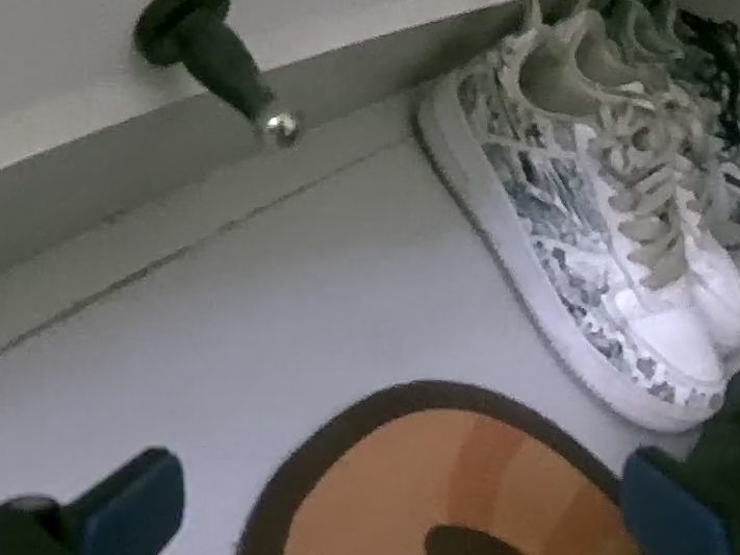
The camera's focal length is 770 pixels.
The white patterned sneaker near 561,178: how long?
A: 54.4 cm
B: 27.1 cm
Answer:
B
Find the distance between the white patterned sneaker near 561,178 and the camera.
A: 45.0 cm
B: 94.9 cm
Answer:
A
